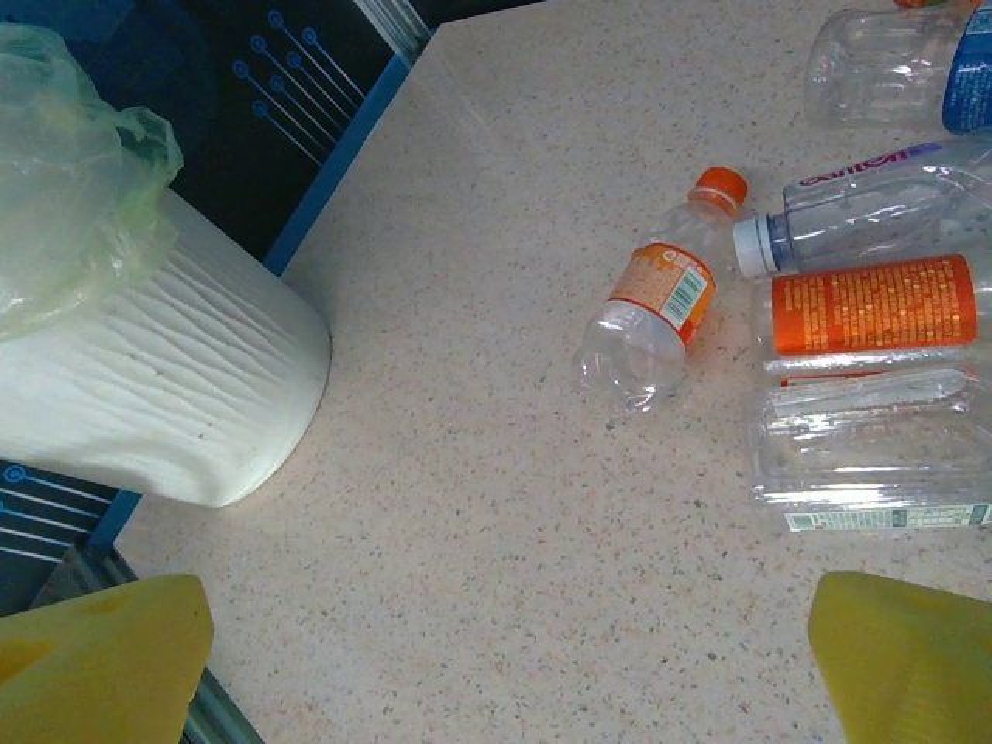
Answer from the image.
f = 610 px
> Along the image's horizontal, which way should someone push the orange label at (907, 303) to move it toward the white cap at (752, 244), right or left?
left
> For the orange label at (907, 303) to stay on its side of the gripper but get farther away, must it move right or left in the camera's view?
right
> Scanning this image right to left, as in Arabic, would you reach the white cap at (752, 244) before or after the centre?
before
